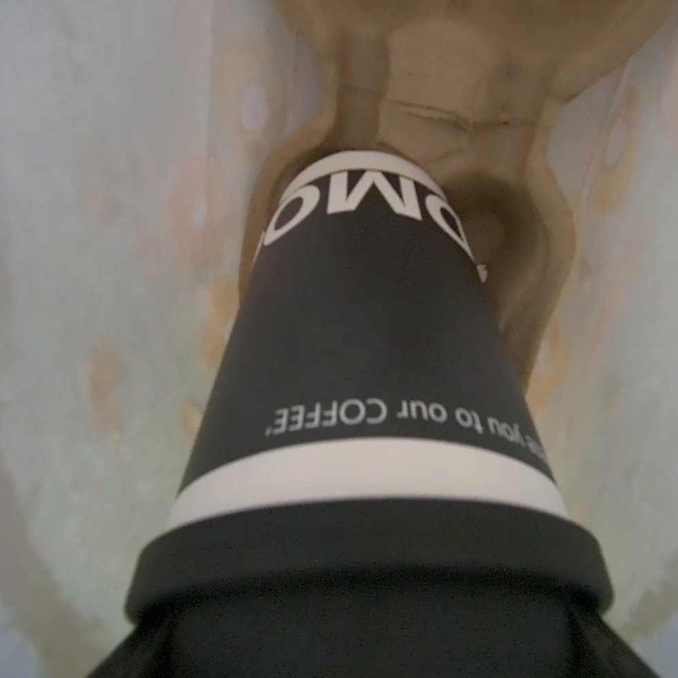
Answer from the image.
Which half of the photo, left or right, would you crop off to keep the brown cardboard carrier near (456, 130)? -> left
If fog creeps into the image from the bottom edge, which of the brown cardboard carrier near (456, 130) or the takeout coffee cup near (362, 352) is swallowed first? -> the takeout coffee cup
Right or left: which direction should I push the brown cardboard carrier near (456, 130) to close its gap with the photo's centre line? -> left
